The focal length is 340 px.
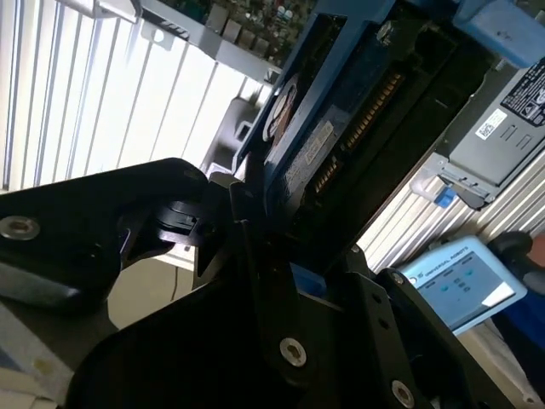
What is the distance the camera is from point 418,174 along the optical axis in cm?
34.9

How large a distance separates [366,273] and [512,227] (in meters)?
0.592

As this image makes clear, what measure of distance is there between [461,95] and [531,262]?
62.3cm

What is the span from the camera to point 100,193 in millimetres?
80

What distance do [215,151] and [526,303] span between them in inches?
35.03

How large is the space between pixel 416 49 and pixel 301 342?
0.241 ft

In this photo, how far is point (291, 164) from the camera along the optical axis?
0.389ft

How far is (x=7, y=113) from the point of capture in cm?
43.7

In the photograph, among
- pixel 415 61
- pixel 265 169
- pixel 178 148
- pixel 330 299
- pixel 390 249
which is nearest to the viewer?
pixel 415 61

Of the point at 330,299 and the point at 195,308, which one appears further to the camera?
the point at 330,299

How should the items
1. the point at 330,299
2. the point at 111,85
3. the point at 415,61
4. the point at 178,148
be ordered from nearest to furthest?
the point at 415,61 < the point at 330,299 < the point at 111,85 < the point at 178,148

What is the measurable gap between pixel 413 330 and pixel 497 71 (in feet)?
0.958

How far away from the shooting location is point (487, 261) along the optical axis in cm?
55.7

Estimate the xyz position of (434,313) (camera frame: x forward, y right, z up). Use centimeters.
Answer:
(10.4, 5.0, -3.3)

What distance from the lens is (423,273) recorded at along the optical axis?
0.557 metres

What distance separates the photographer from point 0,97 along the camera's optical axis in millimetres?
426

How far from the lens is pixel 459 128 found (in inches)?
12.15

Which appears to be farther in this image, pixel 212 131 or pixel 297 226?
pixel 212 131

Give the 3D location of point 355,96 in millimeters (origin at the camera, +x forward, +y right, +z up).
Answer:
(95, 23, 31)

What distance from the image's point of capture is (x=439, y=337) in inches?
3.70

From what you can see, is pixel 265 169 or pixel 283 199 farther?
pixel 265 169

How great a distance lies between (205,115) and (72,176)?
0.730ft

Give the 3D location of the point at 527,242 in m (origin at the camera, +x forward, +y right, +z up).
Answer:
(0.579, 0.442, -0.061)
